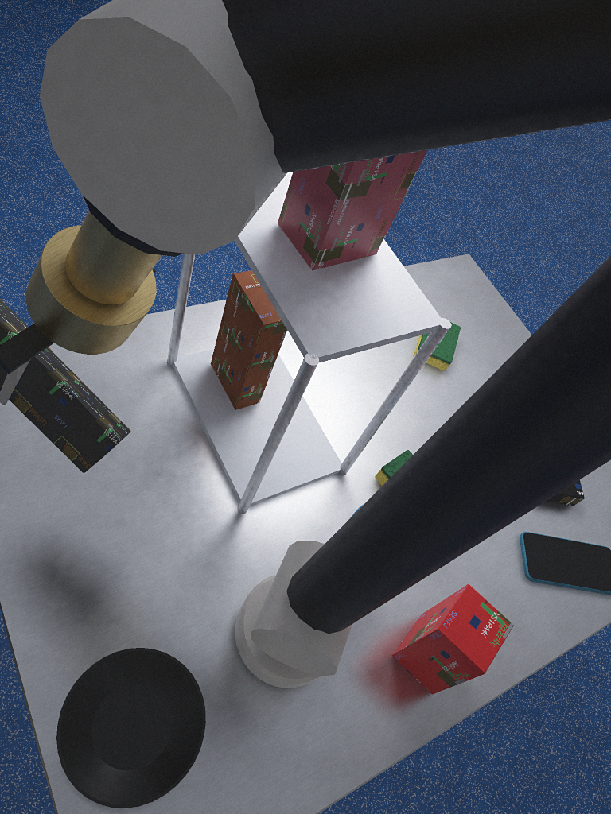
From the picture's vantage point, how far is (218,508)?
791 mm

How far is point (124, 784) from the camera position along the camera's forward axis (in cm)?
59.7

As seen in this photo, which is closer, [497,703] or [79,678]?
[79,678]

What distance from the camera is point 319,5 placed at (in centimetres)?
20.3

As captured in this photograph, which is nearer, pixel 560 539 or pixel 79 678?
pixel 79 678

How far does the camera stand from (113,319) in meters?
0.375

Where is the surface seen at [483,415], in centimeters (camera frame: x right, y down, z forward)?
(9.3, 0.4, 32.5)

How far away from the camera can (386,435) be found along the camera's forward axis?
0.928 m

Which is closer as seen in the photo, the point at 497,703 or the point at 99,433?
the point at 99,433

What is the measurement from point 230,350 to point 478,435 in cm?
53.8

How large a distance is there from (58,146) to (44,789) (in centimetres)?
126.7

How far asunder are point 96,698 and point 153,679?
5.8 centimetres

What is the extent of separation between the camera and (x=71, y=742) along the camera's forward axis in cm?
60.0

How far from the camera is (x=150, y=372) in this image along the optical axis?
875 mm

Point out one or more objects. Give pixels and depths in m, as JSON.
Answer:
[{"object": "plate", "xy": [130, 727], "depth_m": 0.630}]

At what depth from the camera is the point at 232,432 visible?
2.777ft

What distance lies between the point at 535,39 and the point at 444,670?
649 mm

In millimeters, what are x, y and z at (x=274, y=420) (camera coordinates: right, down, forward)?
(-44, 20, 875)
